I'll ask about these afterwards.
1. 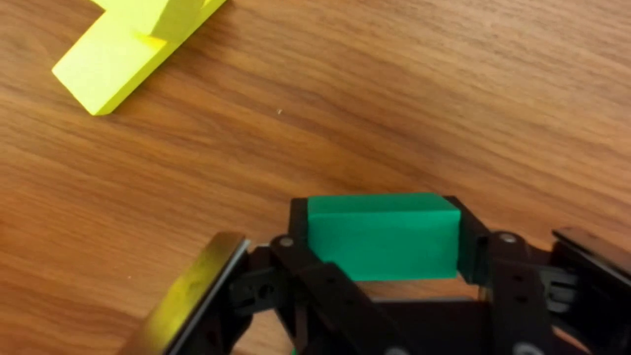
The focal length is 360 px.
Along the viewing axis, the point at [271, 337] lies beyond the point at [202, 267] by 11.3 centimetres.
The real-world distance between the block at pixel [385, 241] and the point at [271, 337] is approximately 11.7 centimetres.
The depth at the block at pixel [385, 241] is 14.2 centimetres.
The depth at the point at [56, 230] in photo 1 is 21.1 centimetres.
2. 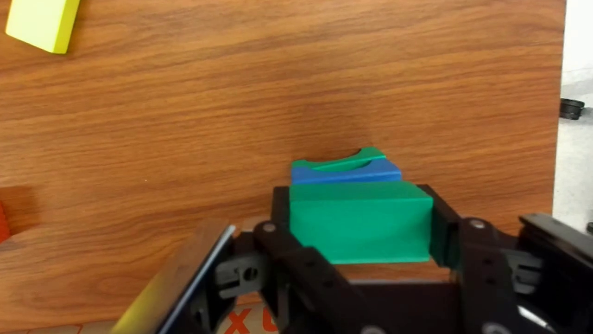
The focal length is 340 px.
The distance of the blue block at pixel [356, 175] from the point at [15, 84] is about 23.0 centimetres.
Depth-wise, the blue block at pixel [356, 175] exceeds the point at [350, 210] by 5.1 centimetres.
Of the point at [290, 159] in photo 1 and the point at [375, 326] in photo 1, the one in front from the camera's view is the point at [375, 326] in photo 1.
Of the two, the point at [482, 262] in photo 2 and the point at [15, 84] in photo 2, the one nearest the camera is the point at [482, 262] in photo 2.
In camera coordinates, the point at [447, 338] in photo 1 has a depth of 8.2 centimetres.
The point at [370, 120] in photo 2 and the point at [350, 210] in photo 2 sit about 10.8 centimetres from each other.
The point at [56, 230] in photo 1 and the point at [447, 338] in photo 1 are 22.2 centimetres apart.
